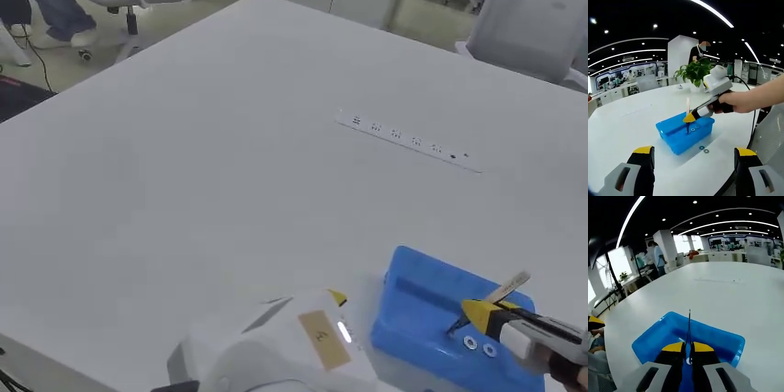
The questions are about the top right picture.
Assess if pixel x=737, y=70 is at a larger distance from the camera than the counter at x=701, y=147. yes
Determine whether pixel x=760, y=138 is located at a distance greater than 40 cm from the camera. no
